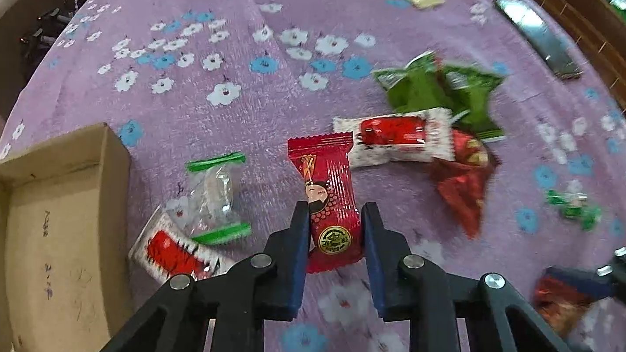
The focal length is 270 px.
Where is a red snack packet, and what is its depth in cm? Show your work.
Pixel: (320, 158)
Edges: (319, 135), (334, 268)
Apparent span = sqrt((334 - 319)^2 + (268 - 135)^2) = 134 px
Real span: about 6.2 cm
Distance from the camera = focal length * real span / apparent span = 270 * 6.2 / 134 = 12.5 cm
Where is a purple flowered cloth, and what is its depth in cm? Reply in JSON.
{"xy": [198, 59], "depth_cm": 21.0}
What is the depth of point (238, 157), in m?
0.146
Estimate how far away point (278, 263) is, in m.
0.081
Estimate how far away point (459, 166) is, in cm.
13.7
